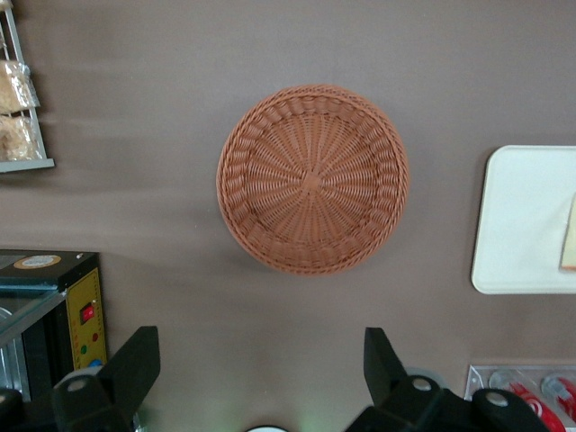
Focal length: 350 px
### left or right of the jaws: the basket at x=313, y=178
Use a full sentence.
To line up with the basket at x=313, y=178, the gripper must shift right.

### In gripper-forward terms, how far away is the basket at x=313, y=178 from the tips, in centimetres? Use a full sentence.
The axial distance from the jaws to the basket at x=313, y=178 is 42.1 centimetres.

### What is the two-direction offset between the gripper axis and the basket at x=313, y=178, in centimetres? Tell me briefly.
You'd move 5.2 centimetres to the right and 5.2 centimetres up.

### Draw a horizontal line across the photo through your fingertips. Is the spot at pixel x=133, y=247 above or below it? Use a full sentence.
In the photo, the spot at pixel x=133, y=247 is above the fingertips.

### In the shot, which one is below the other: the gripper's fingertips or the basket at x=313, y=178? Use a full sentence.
In the shot, the gripper's fingertips are below the basket at x=313, y=178.

